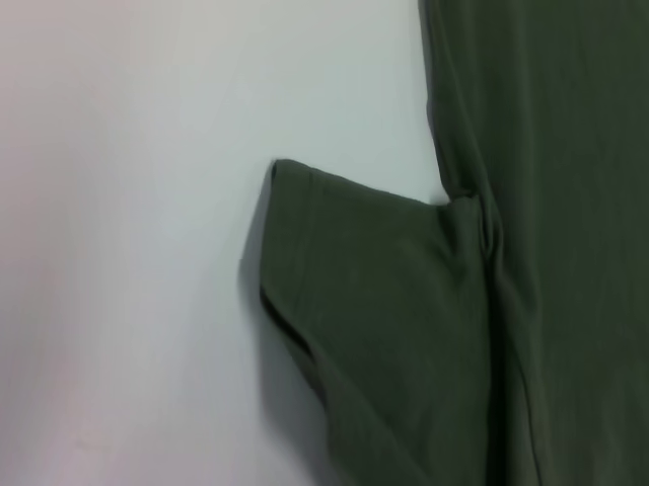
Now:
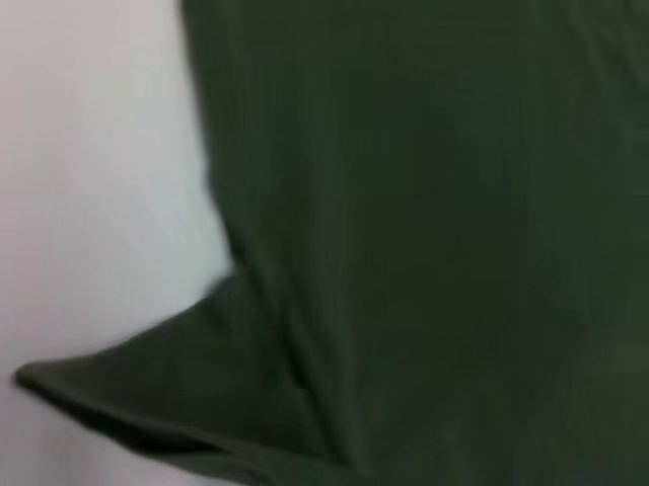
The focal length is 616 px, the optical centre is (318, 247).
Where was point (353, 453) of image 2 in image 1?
[526, 401]
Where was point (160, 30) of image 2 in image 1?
out of view
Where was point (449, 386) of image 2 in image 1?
[605, 372]
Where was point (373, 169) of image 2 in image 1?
[561, 152]
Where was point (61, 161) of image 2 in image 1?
[306, 44]
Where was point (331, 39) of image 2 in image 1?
[538, 27]
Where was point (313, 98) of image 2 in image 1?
[521, 70]
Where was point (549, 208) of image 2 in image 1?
out of view
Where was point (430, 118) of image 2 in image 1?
[608, 127]
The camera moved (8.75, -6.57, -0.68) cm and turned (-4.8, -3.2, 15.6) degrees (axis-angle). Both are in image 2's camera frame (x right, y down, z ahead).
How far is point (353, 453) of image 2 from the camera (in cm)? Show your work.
Same point in image 1: (526, 401)
Lens distortion: small
With the camera's turn undone = (526, 401) rotated by (4.8, 3.2, -15.6) degrees = (589, 284)
Shift in x = 589 - 353 = 236 px
Pixels from centre = 589 - 318 = 271 px
Depth = (focal length * move right - pixels from centre * move ahead) / shift = (616 * 8.75 - 271 * (-0.68)) / 236 = (5390 - (-184.28)) / 236 = 5574.28 / 236 = 23.6 cm
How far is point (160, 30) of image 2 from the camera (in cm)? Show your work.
Same point in image 1: out of view, so can't triangulate
Depth by eye: about 28.8 cm
